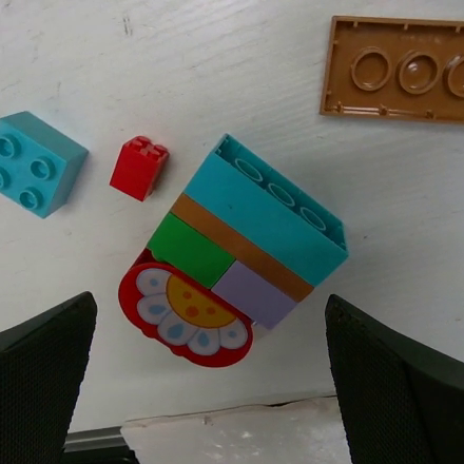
> If a reach ended at the small red brick at pixel (139, 168) instead of the teal brick at pixel (33, 163), which way must the arm go to fix it, left or right?
left
> If columns are counted from the image's right edge, is the teal brick at pixel (33, 163)'s column number minus the small red brick at pixel (139, 168)'s positive or negative?
positive
